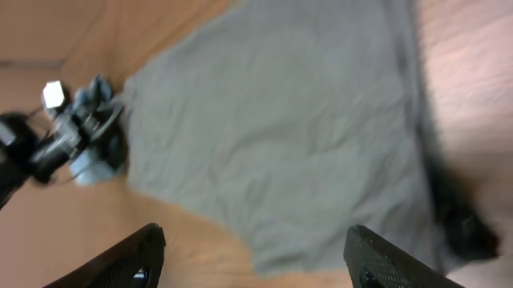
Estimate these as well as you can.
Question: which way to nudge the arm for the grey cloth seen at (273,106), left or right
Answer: Pretty sure it's right.

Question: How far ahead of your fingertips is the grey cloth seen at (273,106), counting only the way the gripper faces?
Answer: Still 23.1 centimeters.

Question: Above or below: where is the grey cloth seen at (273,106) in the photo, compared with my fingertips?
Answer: In the photo, the grey cloth seen at (273,106) is above the fingertips.

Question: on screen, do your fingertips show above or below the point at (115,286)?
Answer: In the picture, the fingertips are above the point at (115,286).

